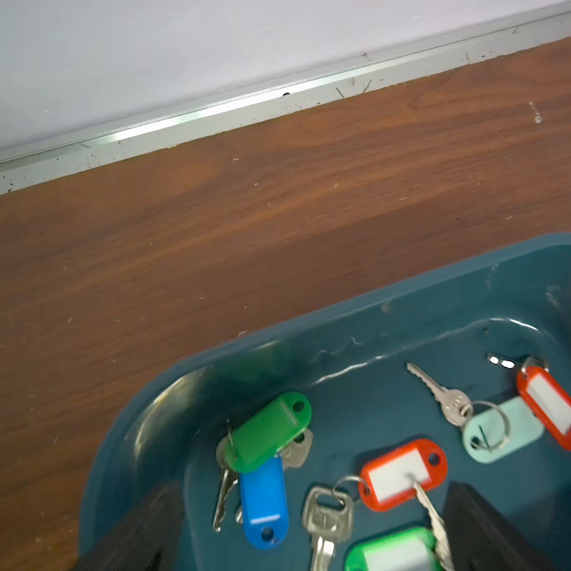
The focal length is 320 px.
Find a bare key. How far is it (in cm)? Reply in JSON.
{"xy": [326, 521], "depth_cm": 16.0}
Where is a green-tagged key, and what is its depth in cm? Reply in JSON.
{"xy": [268, 431], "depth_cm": 16.4}
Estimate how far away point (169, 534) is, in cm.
8.3
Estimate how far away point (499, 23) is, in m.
0.274
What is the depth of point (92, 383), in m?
0.181
